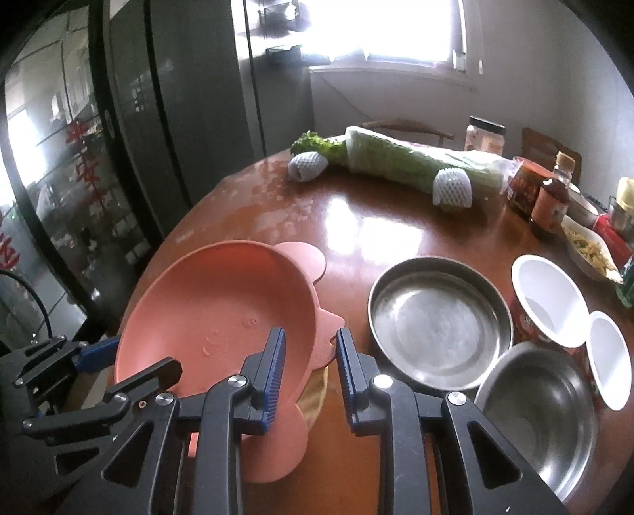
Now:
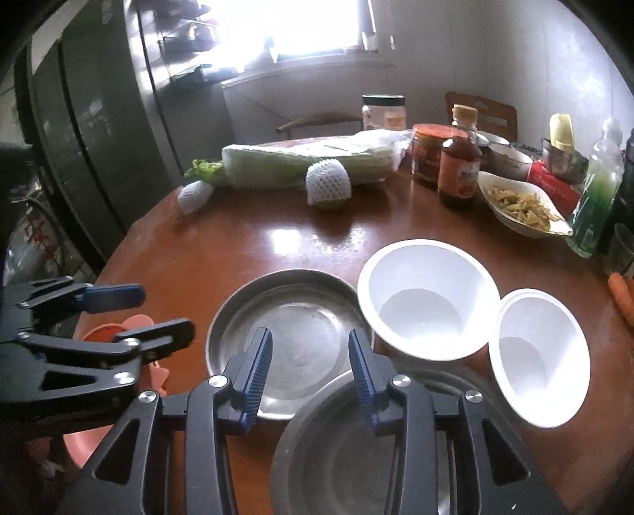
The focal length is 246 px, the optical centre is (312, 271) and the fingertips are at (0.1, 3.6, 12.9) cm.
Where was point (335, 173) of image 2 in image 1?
[464, 182]
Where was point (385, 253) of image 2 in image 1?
[522, 262]
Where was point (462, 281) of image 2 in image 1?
[562, 299]
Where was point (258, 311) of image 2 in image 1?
[406, 289]
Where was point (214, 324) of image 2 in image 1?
[374, 287]
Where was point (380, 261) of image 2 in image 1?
[520, 268]
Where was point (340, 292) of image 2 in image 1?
[478, 288]
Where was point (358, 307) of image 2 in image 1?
[495, 303]
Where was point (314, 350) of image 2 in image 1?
[459, 334]
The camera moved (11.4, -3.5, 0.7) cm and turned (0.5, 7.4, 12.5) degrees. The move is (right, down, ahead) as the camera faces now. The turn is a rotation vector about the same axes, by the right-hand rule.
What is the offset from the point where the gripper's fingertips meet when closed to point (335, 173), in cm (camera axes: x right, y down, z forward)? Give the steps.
Match in image 1: (464, 182)
Lens distortion: too large to triangulate
Depth ≈ 29.8 cm
Right of the camera ≈ 3.0 cm
Down from the camera ≈ -12.6 cm
Offset = (right, down, depth) - fingertips = (3.0, -12.6, 29.8) - (0.1, 3.6, 12.9) = (2.9, -16.2, 16.9) cm
Between the fingers? no
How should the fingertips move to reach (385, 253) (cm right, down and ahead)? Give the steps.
Match in image 1: (522, 262)
Lens distortion: too large to triangulate
Depth ≈ 18.7 cm
Right of the camera ≈ 5.7 cm
Down from the camera ≈ -1.4 cm
Offset = (right, down, depth) - fingertips = (5.7, -1.4, 18.7) - (0.1, 3.6, 12.9) = (5.6, -5.0, 5.8) cm
Between the fingers? no
